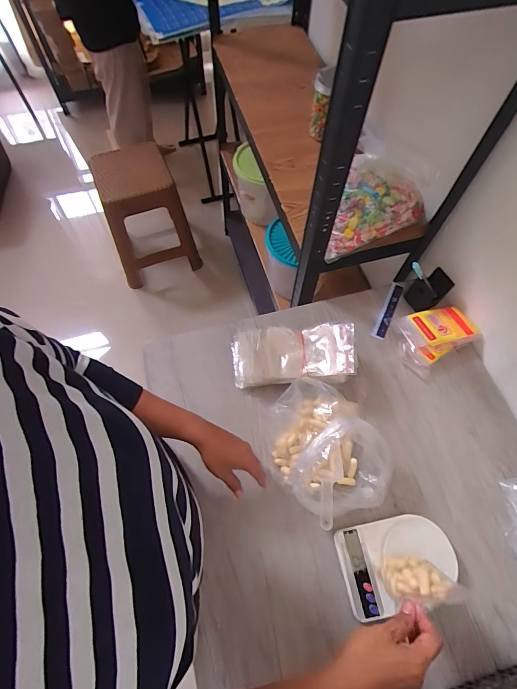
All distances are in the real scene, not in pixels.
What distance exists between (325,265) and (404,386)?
11.68 inches

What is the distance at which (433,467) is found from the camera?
66.3 centimetres

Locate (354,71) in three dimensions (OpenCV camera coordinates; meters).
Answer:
(0.117, -0.332, 0.434)

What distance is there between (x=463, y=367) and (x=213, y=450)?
553 mm

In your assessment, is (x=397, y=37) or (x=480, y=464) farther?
(x=480, y=464)

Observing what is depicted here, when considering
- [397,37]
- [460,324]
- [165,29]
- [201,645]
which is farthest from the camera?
[165,29]

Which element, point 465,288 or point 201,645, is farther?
point 465,288

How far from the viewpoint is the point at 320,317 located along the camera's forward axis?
2.600 feet

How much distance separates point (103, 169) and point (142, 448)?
4.252 feet

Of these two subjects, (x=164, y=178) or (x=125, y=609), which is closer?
(x=125, y=609)

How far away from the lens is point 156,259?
1544 mm

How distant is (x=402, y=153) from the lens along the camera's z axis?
2.116 feet

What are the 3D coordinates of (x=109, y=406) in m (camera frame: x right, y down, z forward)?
(-0.137, 0.057, 0.328)

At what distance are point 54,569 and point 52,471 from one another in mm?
58

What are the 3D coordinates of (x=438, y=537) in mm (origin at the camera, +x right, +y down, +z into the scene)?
(294, 315, 582)

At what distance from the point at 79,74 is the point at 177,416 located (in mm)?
2021

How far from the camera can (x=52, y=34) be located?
62.41 inches

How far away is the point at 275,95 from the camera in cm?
102.4

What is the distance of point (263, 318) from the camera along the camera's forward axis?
0.779 m

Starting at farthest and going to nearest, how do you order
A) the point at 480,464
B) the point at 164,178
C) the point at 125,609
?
the point at 164,178 → the point at 480,464 → the point at 125,609

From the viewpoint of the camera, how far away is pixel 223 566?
0.595 meters

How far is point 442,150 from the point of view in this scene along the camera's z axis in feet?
2.082

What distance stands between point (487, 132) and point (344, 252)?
0.295m
